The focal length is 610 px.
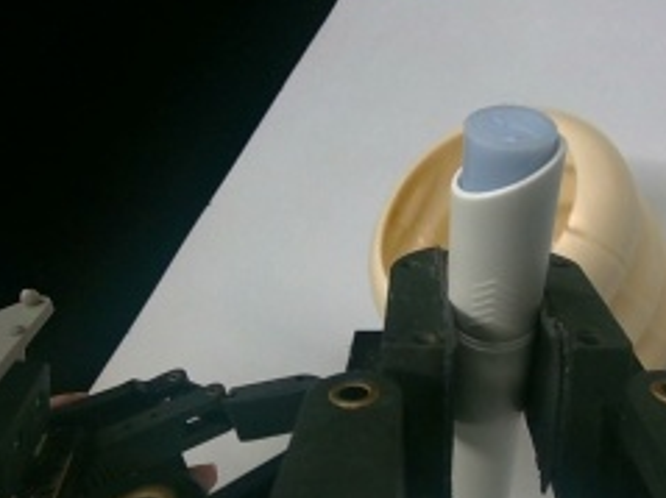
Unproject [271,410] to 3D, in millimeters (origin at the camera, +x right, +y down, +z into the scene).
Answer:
(-24, 65, 249)

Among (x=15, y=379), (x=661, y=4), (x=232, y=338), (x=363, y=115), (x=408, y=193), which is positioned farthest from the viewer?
(x=363, y=115)

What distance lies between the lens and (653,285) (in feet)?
0.646

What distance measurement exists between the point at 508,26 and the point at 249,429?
309 mm

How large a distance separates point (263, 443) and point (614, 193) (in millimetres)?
256

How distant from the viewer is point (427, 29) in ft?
1.510

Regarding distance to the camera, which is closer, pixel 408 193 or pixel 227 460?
pixel 408 193

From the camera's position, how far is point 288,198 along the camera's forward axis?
46.6cm

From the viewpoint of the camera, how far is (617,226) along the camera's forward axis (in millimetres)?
174

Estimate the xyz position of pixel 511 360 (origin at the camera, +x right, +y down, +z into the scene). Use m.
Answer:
(0.027, 0.017, 0.090)

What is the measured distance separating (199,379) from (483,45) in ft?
0.983

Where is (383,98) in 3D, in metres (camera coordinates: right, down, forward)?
(0.039, -0.112, 0.453)

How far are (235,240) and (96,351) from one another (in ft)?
0.647

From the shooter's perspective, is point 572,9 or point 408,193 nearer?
point 408,193

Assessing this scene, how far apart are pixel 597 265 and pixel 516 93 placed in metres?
0.219

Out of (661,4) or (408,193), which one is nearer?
(408,193)

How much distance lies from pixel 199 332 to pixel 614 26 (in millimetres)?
343

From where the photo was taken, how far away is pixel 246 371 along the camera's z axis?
1.313 feet

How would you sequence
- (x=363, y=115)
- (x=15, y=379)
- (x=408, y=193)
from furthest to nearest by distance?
(x=363, y=115)
(x=408, y=193)
(x=15, y=379)

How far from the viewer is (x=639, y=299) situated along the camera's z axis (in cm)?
19.2

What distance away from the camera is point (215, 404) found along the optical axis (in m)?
0.249

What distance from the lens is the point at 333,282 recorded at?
38.8 centimetres

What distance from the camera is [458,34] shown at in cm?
43.0
